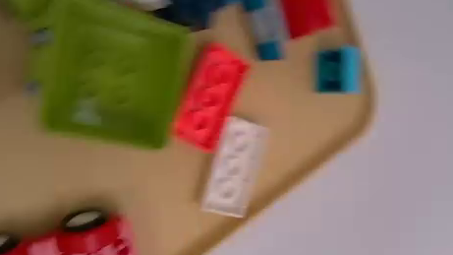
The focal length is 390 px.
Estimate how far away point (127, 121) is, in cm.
21.0
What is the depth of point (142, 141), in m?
0.21
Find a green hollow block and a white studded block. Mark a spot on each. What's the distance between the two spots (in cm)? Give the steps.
Green hollow block: pixel (114, 67), depth ≈ 20.3 cm
White studded block: pixel (243, 139), depth ≈ 26.3 cm
Offset in the image plane ≈ 8.0 cm
Depth offset = 26.3 − 20.3 = 6.0 cm
Straight-line distance = √(offset in the image plane² + depth offset²) = √(8.0² + 6.0²) = 10.0 cm
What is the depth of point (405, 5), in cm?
33.8
